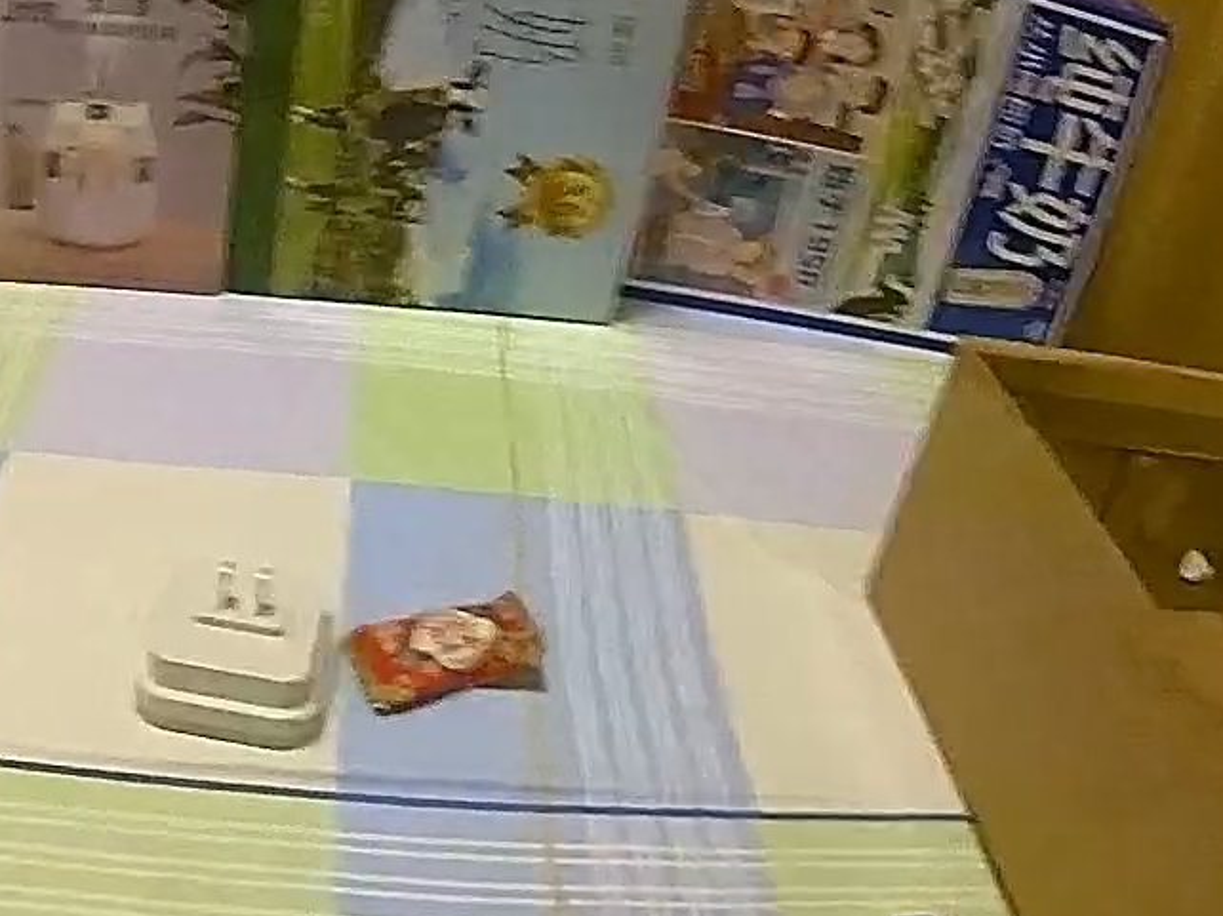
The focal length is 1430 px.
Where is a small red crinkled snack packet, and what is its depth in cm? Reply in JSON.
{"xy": [448, 654], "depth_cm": 49.7}
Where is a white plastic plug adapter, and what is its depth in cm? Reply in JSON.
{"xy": [239, 667], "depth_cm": 45.7}
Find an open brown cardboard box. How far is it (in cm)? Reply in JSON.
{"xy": [1111, 711], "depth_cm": 40.1}
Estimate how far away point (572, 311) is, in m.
0.720
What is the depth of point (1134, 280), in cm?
86.2
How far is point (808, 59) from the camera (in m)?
0.672
